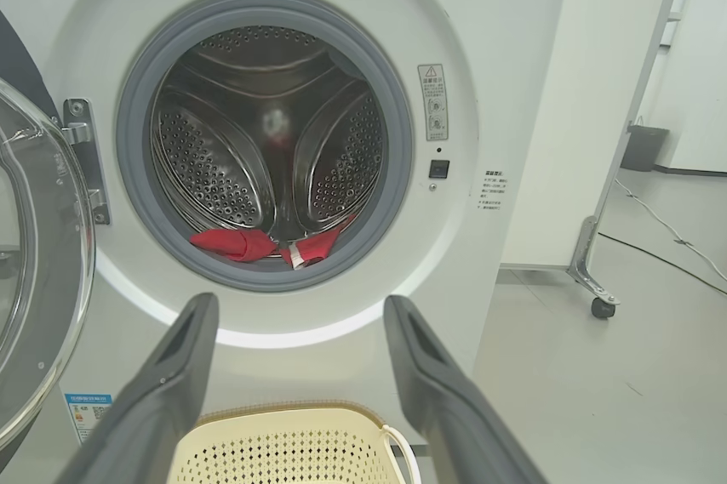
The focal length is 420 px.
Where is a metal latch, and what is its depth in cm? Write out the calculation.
Location: (79, 132)
Edges: (72, 99), (94, 220)
Size in pixels = √((94 − 72)² + (220 − 99)²) = 123 px
Real size ≈ 13.5 cm
Distance = focal length × real size ÷ size in pixels = 420 × 13.5 ÷ 123 = 46.1 cm
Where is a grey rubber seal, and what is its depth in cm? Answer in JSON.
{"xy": [249, 6], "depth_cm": 41.0}
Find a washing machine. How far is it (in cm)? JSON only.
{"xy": [158, 72], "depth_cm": 43.2}
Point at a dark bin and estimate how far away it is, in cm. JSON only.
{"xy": [646, 138], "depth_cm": 285.1}
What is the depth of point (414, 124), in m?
0.465
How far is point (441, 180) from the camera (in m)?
0.492
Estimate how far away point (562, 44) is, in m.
0.938
